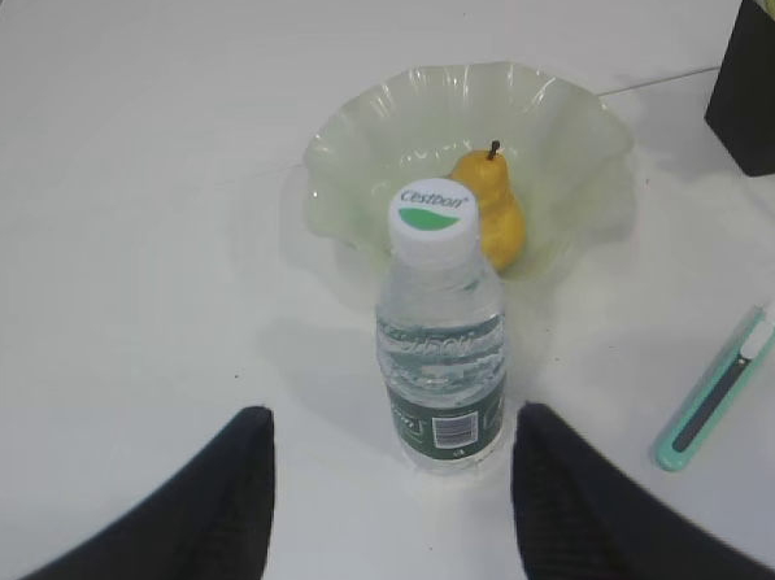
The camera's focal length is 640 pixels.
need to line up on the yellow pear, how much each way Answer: About 2.1 inches right and 0.0 inches up.
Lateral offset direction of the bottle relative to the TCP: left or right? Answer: The bottle? right.
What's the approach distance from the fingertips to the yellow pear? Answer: 10.5 inches or so.
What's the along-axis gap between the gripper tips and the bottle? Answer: Roughly 4.9 inches.
